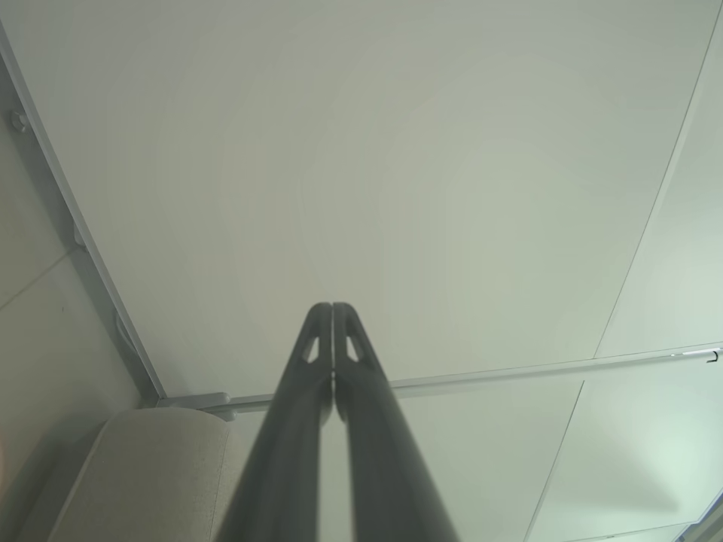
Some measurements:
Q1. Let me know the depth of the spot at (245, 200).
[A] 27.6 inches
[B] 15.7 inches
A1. A

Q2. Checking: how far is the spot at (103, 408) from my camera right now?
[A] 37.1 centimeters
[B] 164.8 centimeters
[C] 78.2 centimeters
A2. C

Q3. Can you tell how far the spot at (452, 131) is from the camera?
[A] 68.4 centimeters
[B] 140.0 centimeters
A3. A

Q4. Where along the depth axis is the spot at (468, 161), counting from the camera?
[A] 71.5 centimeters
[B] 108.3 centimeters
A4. A

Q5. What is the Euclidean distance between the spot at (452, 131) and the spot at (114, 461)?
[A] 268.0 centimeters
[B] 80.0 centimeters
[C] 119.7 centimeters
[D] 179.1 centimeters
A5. B

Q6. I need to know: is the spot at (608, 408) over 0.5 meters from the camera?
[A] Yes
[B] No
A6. A

